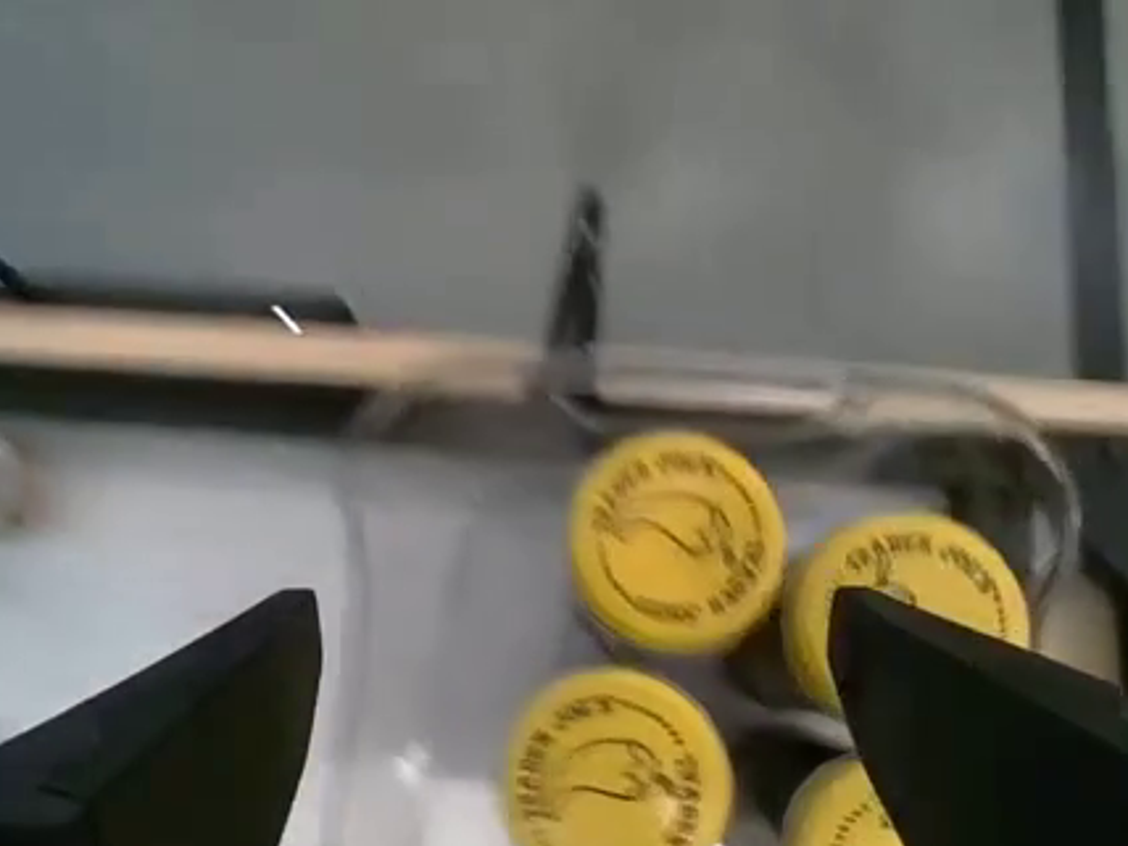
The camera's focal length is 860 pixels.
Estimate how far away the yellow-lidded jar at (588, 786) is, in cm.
18.8
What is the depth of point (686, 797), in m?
0.185
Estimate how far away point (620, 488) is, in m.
0.204
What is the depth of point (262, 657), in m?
0.087
